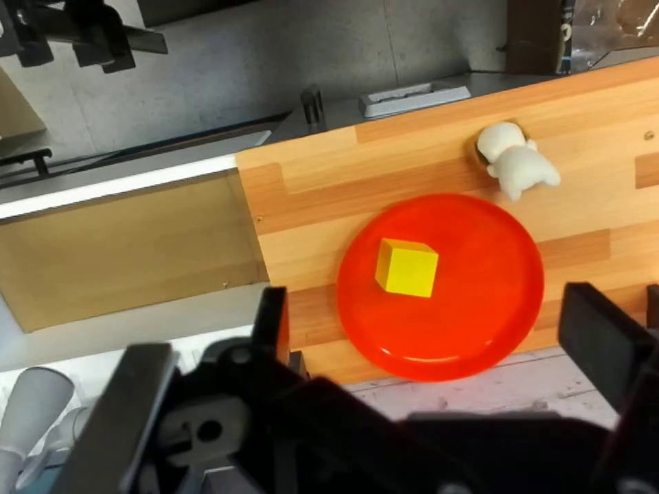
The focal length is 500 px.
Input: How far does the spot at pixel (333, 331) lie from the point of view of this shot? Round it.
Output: That's 20 inches.
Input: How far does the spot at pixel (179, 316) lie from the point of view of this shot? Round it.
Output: That's 22 inches.
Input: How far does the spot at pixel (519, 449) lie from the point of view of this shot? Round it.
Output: That's 3 inches.
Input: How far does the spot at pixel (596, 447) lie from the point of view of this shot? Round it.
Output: That's 3 inches.
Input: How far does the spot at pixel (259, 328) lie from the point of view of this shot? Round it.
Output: That's 5 inches.
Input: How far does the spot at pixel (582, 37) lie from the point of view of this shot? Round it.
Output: That's 33 inches.
